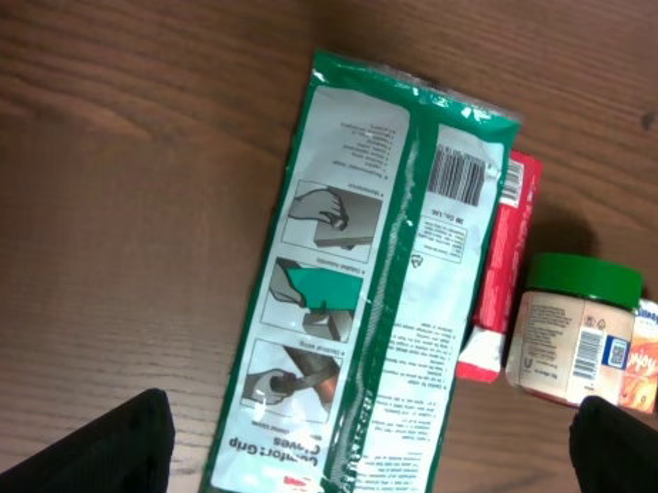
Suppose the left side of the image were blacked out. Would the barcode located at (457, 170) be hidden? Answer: no
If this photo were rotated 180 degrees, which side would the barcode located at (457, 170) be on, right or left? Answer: left
